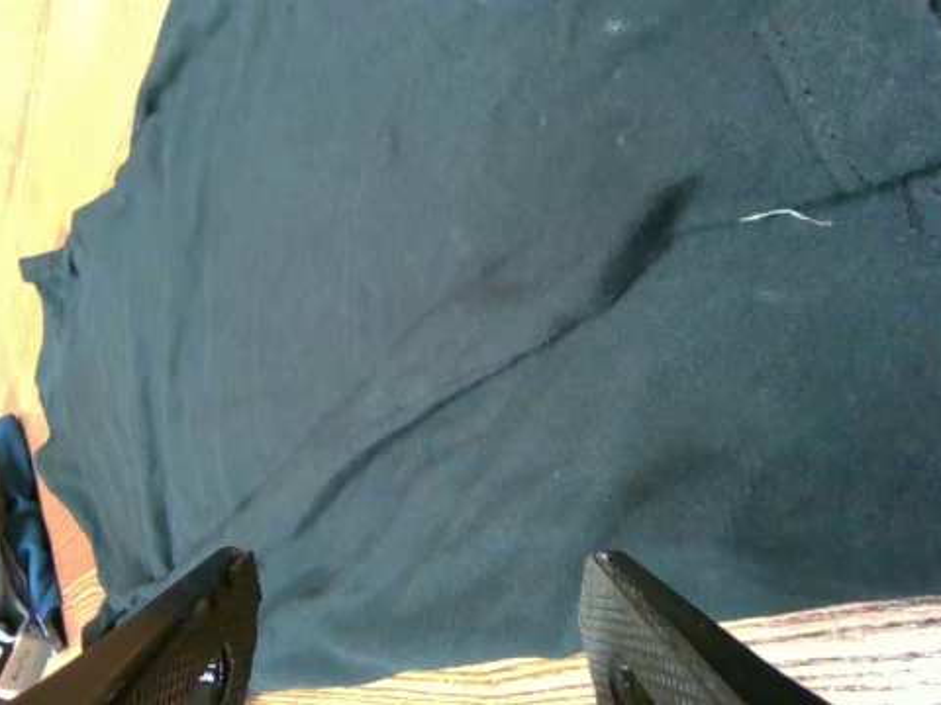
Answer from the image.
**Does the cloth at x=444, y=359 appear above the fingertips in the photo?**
Yes.

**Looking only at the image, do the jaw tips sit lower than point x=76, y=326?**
Yes.

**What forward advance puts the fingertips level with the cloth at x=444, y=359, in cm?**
Looks like 10.8 cm.

